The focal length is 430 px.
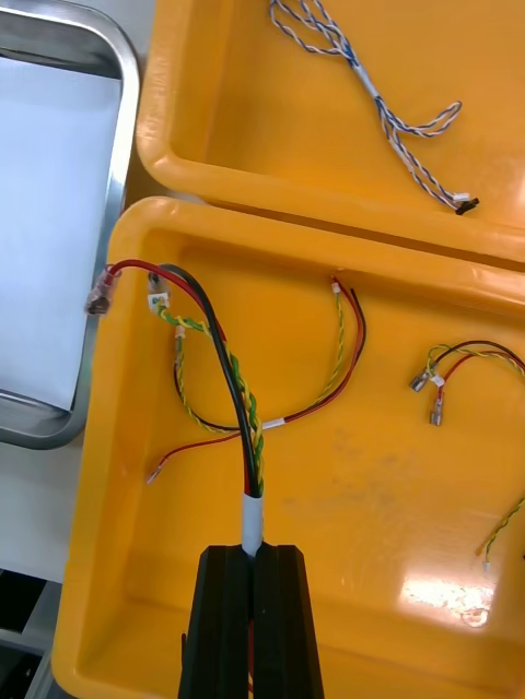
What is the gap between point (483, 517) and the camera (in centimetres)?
29.1

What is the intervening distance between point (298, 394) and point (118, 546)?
0.160m

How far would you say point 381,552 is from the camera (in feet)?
0.988

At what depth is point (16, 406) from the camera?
29.2 centimetres

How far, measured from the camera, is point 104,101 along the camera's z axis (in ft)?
0.852

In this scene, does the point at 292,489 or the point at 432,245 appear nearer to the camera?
the point at 432,245

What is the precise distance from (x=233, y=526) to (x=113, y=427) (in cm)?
12.9

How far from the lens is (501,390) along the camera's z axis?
27.5 centimetres

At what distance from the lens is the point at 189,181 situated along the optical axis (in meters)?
0.204

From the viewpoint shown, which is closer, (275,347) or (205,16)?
(205,16)

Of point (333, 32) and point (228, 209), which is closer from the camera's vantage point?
point (228, 209)

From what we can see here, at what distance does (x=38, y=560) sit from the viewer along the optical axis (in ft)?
1.087

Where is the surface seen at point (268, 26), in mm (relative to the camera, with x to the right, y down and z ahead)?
(9, -186, 246)

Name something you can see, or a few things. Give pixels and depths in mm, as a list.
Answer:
- yellow bin (111, 492): 249 mm

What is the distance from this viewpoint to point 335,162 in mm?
258

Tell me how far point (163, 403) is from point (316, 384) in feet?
0.339

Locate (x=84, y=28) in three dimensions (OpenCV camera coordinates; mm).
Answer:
(-89, -171, 227)

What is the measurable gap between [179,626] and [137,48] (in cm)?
38.8
